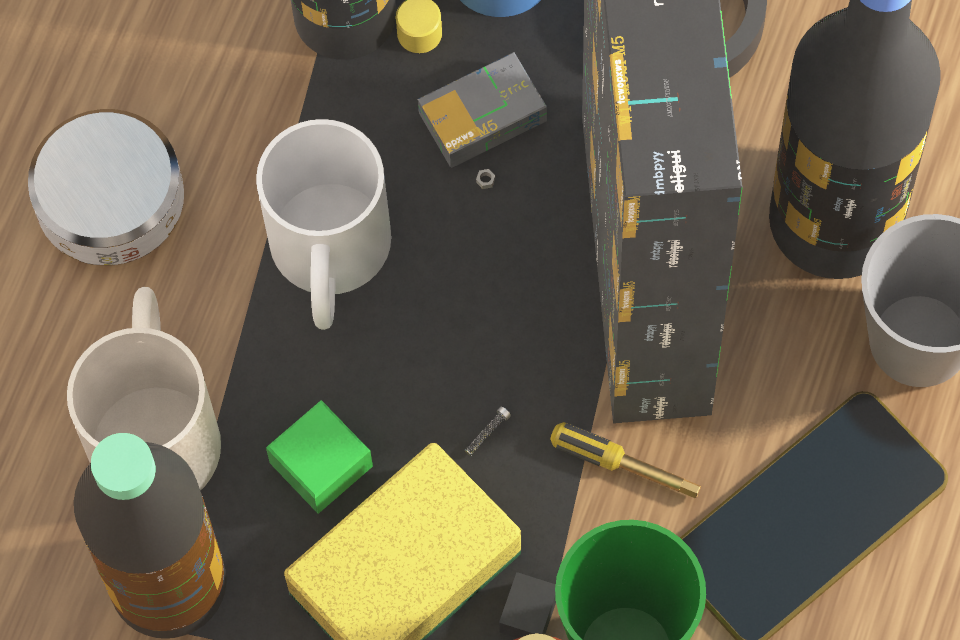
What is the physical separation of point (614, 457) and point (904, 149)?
9.39 inches

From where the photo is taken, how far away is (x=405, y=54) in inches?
72.96

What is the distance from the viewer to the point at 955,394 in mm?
1770

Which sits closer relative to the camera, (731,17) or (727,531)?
(727,531)

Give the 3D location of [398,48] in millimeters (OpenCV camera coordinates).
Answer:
(-47, -157, 1855)

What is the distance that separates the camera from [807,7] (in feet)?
6.099

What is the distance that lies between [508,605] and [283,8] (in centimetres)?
39.1

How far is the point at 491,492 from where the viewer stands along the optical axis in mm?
1754

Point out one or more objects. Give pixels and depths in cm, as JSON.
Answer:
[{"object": "phone", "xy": [812, 516], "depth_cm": 173.7}, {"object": "block", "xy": [319, 456], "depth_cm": 173.3}]

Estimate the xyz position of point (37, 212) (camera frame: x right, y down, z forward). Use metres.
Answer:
(-0.247, -0.060, 1.787)

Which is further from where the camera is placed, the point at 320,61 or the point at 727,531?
the point at 320,61

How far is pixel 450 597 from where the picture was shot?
5.566 ft

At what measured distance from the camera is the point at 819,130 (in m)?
1.633

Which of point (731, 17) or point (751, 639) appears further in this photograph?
point (731, 17)

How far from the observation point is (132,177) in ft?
5.873

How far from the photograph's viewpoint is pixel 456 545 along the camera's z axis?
5.592ft

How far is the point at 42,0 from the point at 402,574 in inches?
16.68

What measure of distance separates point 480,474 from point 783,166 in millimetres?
237
